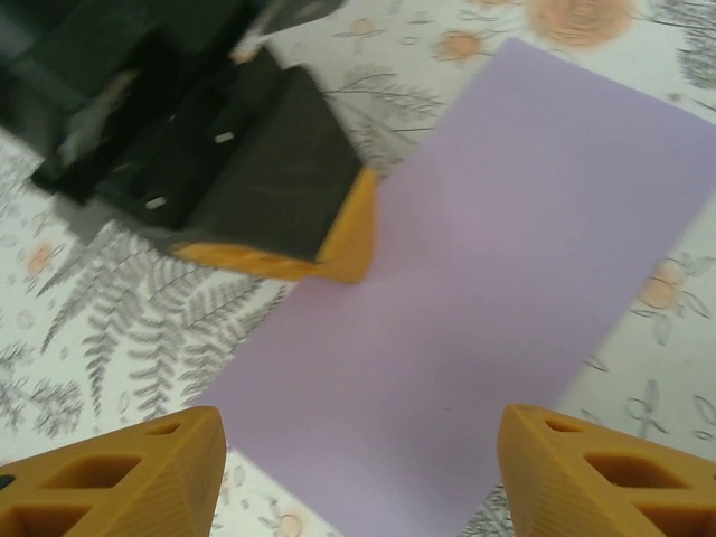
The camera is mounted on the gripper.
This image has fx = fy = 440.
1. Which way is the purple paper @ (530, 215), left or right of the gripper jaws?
Right.
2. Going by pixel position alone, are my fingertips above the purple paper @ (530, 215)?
No.
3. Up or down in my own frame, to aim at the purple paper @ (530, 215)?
Up.
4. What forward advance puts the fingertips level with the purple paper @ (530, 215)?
9.6cm.
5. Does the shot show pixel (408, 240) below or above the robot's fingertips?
Above.
